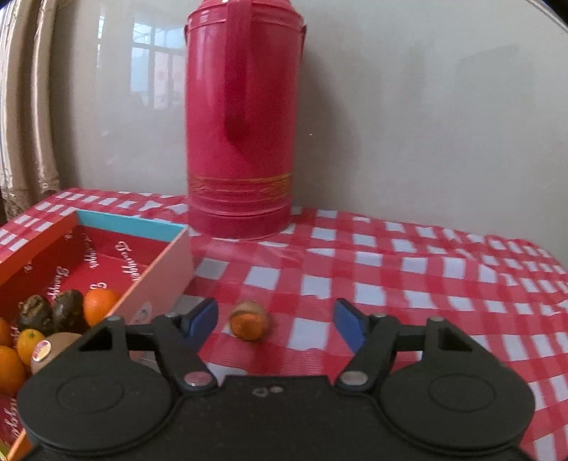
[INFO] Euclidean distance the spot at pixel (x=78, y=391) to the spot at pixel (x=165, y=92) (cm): 50.2
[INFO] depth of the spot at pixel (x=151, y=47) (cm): 36.1
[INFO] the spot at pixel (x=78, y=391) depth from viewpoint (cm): 4.1
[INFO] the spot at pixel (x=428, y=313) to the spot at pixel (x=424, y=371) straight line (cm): 20.6
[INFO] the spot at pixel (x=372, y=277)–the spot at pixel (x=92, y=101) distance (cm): 65.1
